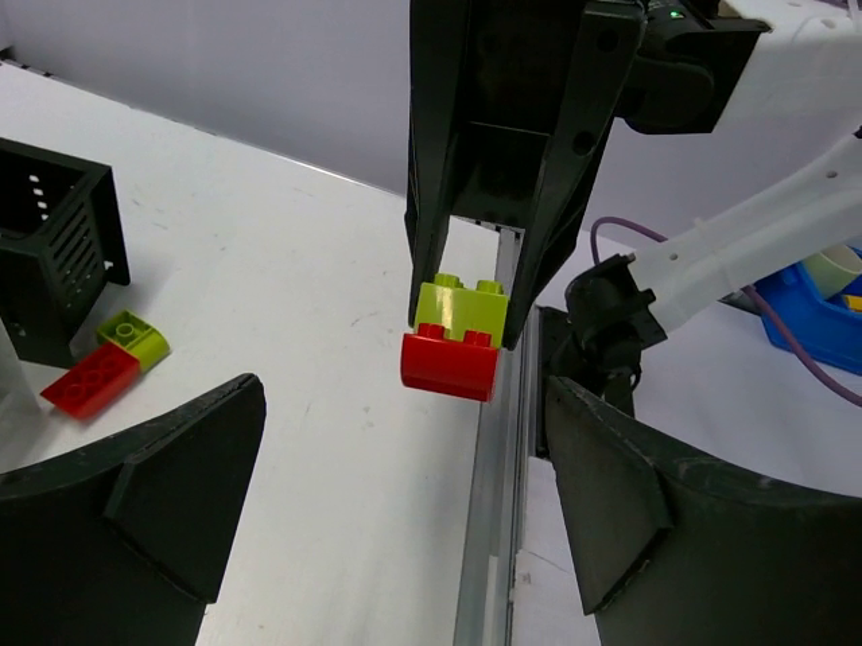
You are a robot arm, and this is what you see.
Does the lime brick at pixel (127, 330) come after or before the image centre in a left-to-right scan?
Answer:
before
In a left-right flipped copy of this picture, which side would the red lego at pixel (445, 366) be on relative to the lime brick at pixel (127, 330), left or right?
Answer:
left
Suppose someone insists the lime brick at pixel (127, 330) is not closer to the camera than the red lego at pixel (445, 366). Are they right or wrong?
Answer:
right
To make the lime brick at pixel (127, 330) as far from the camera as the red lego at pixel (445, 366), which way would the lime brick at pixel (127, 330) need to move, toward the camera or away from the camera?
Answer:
toward the camera
